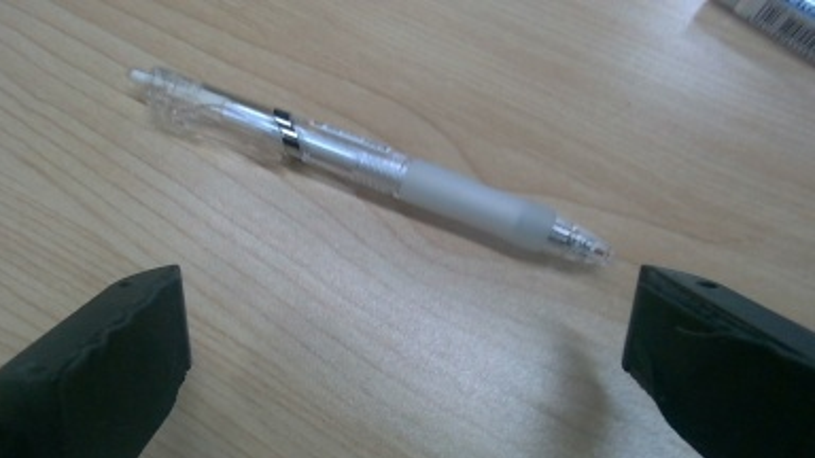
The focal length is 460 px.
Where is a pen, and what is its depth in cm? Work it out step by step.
Position in the image: (198, 111)
Endpoints: (145, 92), (610, 253)
Span in pixels = √((610 - 145)² + (253 - 92)²) = 492 px
Real span ≈ 13.9 cm
Depth = focal length · real span / span in pixels = 460 · 13.9 / 492 = 13.0 cm
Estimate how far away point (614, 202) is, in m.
0.13
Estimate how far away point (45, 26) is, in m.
0.17
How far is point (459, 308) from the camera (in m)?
0.12
